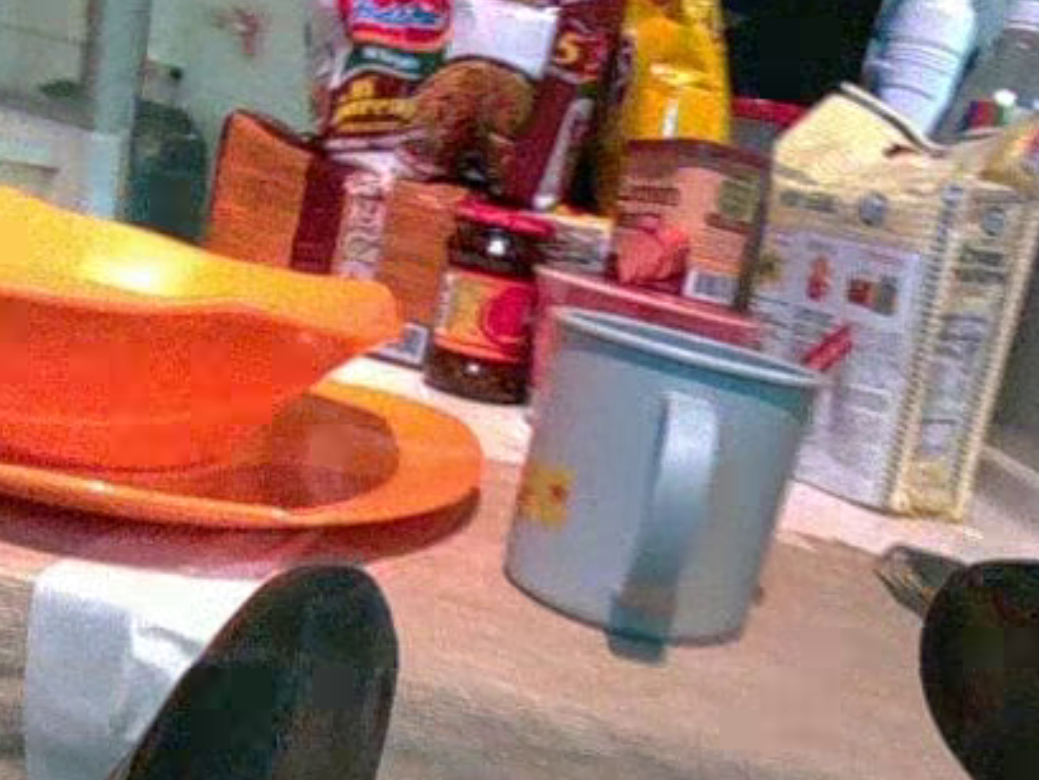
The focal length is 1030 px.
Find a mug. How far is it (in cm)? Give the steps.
Position in the image: (649, 471)
Edges: (529, 451), (779, 519)
Span in pixels = √((779 - 529)² + (519 - 451)²) = 259 px
True span ≈ 7.3 cm
Depth = focal length × true span / span in pixels = 1030 × 7.3 / 259 = 29.0 cm
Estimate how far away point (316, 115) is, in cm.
62.0
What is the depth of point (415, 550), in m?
0.303
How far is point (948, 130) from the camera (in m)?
0.603
